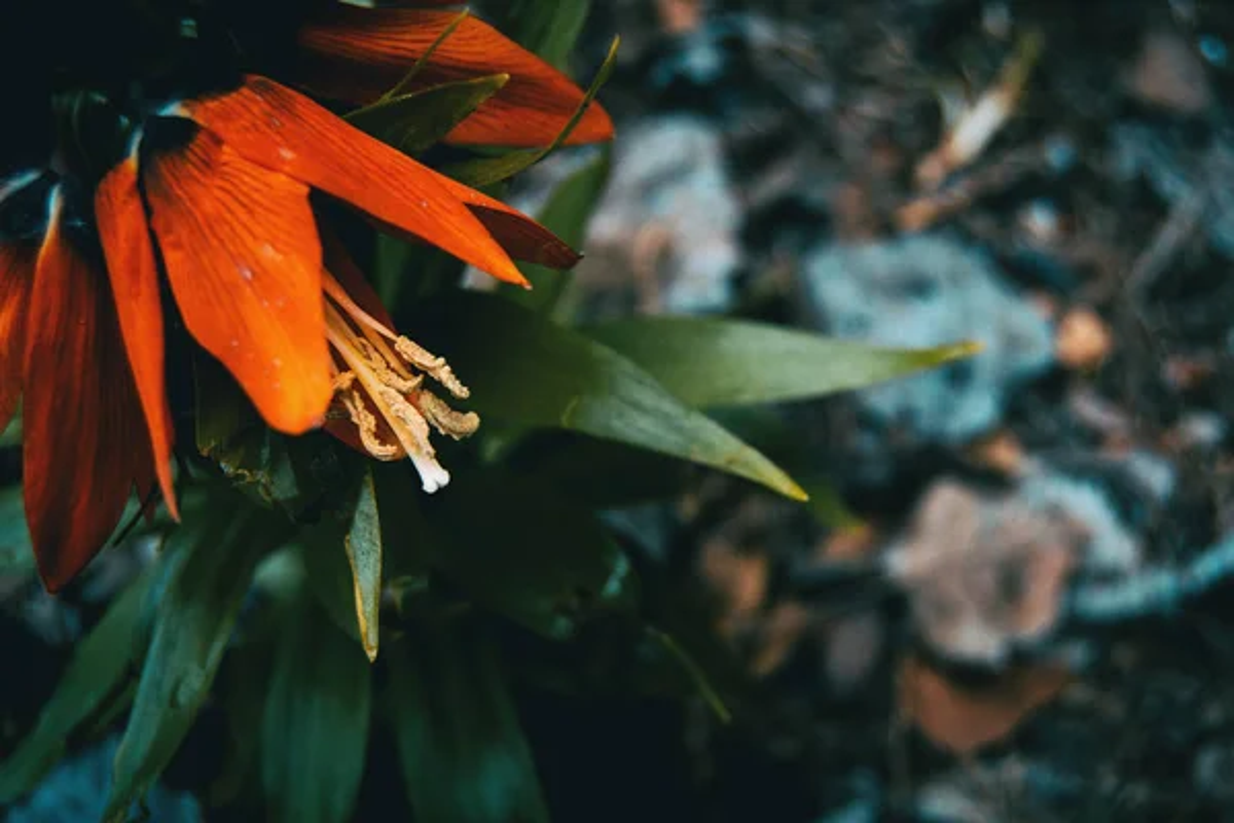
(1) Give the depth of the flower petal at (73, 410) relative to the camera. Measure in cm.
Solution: 18.8 centimetres
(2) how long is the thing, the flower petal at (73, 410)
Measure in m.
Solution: 0.047 metres
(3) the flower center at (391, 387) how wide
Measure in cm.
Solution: 1.4 centimetres
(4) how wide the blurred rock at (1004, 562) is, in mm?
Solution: 51 millimetres
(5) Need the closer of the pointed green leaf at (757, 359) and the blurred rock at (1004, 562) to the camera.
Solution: The pointed green leaf
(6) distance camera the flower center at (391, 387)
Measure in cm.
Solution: 18.4 centimetres
